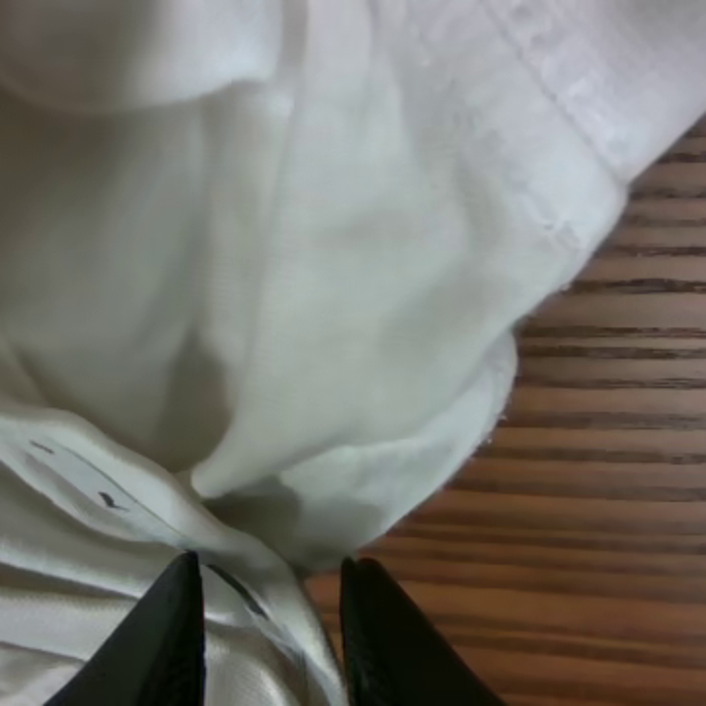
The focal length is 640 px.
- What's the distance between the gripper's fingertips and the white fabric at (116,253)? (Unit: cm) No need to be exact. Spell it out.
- six centimetres
